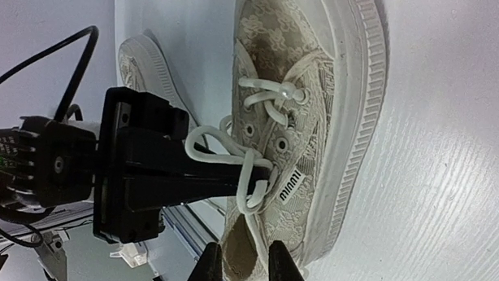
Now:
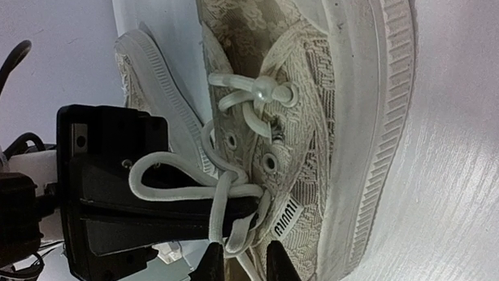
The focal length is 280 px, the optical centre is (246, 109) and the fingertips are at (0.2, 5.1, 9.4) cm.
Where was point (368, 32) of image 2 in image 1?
[358, 61]
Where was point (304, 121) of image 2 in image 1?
[311, 114]
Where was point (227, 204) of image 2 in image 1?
[253, 169]
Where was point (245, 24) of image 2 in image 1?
[269, 45]
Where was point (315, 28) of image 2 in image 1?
[327, 55]
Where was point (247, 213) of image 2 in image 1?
[265, 177]
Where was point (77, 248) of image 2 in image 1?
[111, 207]
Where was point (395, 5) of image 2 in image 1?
[376, 45]
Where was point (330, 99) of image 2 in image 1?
[330, 101]
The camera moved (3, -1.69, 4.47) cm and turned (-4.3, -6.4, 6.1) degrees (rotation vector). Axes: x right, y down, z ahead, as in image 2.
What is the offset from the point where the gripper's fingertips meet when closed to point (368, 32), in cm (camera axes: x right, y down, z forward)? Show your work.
Match in image 1: (358, 61)
Lens distortion: large, but it has little effect on this depth
Corrected for the turn = (358, 61) rotated by (4.3, 6.4, -6.1) degrees = (391, 22)
Shift in x = 391 − 368 = 23 px
Pixels from centre = 391 − 246 = 145 px
Depth = (focal length × move right − pixels from centre × move ahead) ÷ shift = (280 × 3 − 145 × 4.47) ÷ 23 = (840 − 648.15) ÷ 23 = 191.85 ÷ 23 = 8.3 cm
Right of the camera ≈ 4.0 cm
Down from the camera ≈ -2.5 cm
Offset = (right, down, depth) − fingertips = (4.0, -2.5, 8.3) − (0.2, 5.1, 9.4) = (3.8, -7.6, -1.1) cm
Would the fingertips close on that exact spot? no
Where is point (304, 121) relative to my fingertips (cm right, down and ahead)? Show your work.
Match in image 1: (311, 114)
Lens distortion: small
Corrected for the turn = (311, 114) rotated by (4.3, 6.4, -6.1) degrees = (344, 84)
Shift in x = 344 − 304 = 40 px
Pixels from centre = 344 − 246 = 98 px
Depth = (focal length × move right − pixels from centre × move ahead) ÷ shift = (280 × 3 − 98 × 4.47) ÷ 40 = (840 − 438.06) ÷ 40 = 401.94 ÷ 40 = 10.0 cm
Right of the camera = (x − centre x) × depth ÷ focal length = (304 − 246) × 10.0 ÷ 280 = 2.1 cm
Down from the camera = (y − centre y) × depth ÷ focal length = (121 − 109) × 10.0 ÷ 280 = 0.4 cm
Offset = (right, down, depth) − fingertips = (2.1, 0.4, 10.0) − (0.2, 5.1, 9.4) = (1.9, -4.7, 0.6) cm
Would the fingertips close on that exact spot? no
